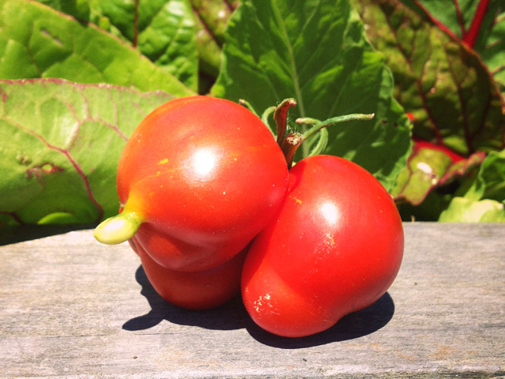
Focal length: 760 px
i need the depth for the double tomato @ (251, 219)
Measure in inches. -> 7.6 in from the camera.
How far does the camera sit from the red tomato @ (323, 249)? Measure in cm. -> About 19.6 cm.
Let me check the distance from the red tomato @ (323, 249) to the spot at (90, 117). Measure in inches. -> Close to 4.1 in.
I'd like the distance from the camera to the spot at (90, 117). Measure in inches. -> Close to 10.2 in.
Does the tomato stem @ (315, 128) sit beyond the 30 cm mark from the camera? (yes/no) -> no
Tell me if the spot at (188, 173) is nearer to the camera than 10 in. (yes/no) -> yes
